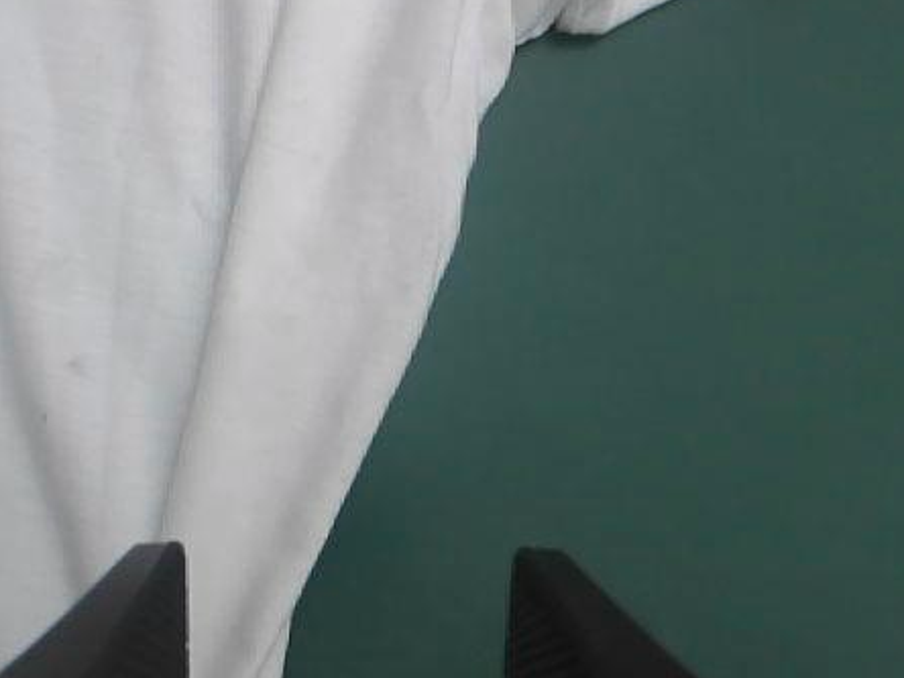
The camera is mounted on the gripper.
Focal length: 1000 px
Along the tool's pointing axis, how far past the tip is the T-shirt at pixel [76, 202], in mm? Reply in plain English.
The forward distance from the fingertips along the gripper's pointing direction to the T-shirt at pixel [76, 202] is 146 mm.
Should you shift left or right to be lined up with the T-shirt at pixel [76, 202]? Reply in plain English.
Relative to my fingers, the T-shirt at pixel [76, 202] is on my left.
